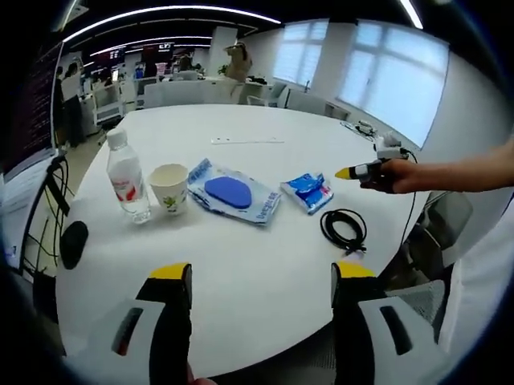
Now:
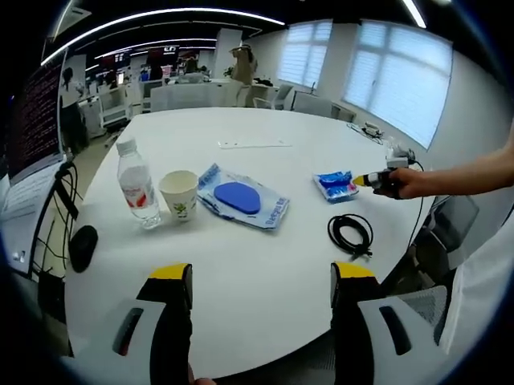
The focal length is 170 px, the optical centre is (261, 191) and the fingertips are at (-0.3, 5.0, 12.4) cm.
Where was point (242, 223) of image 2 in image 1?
[233, 217]
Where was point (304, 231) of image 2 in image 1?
[296, 226]
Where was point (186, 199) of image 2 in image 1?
[176, 192]
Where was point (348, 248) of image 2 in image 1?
[342, 243]
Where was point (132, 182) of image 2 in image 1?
[122, 175]
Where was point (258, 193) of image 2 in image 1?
[249, 188]
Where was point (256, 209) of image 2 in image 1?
[247, 204]
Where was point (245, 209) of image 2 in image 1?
[236, 204]
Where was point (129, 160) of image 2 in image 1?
[119, 153]
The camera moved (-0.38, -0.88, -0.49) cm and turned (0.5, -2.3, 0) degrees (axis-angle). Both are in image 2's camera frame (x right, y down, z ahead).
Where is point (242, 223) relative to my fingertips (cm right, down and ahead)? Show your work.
Same point in image 1: (233, 217)
Lens distortion: small
With the camera's turn undone = (233, 217) rotated by (-0.5, 2.3, 0) degrees = (240, 218)
Shift in y = 218 - 223 = -5 px, too small to triangulate
Depth by eye ≈ 32.6 cm
Right of the camera = (x - centre x) * depth / focal length = (242 - 261) * 32.6 / 170 = -3.6 cm
Down from the camera = (y - centre y) * depth / focal length = (223 - 191) * 32.6 / 170 = 6.1 cm
Offset = (right, down, depth) - fingertips = (-3.6, 6.1, 32.6) - (-0.3, 5.0, 12.4) = (-3.3, 1.1, 20.2) cm
Between the fingers? no
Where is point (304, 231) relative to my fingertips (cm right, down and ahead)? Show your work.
Same point in image 1: (296, 226)
Lens distortion: small
With the camera's turn undone = (296, 226) rotated by (-0.5, 2.3, 0) degrees = (303, 228)
Shift in y = 228 - 231 = -3 px, too small to triangulate
Depth by eye ≈ 33.9 cm
Right of the camera ≈ 8.9 cm
Down from the camera ≈ 8.3 cm
Offset = (right, down, depth) - fingertips = (8.9, 8.3, 33.9) - (-0.3, 5.0, 12.4) = (9.2, 3.3, 21.5) cm
Between the fingers? no
